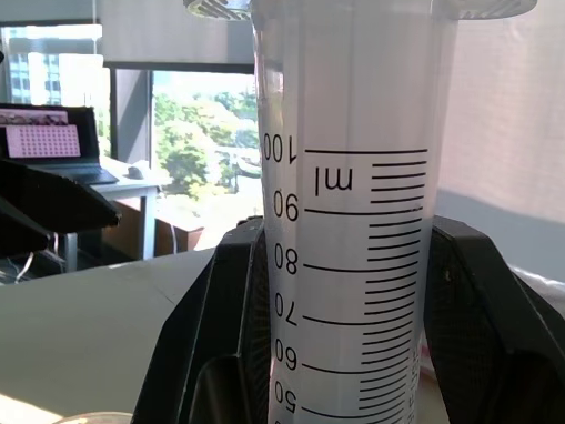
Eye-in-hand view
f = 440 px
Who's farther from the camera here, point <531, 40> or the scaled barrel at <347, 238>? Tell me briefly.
Of point <531, 40> and the scaled barrel at <347, 238>, the one sitting further away is point <531, 40>.
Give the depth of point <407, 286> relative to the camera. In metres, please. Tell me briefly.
Point <407, 286> is at a depth of 0.080 metres.
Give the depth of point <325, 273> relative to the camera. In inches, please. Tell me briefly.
Point <325, 273> has a depth from the camera of 3.0 inches.
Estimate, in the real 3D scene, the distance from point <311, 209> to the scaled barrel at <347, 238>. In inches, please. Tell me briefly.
Going straight from point <311, 209> to the scaled barrel at <347, 238> covers 0.3 inches.
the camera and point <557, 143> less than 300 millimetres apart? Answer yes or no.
no
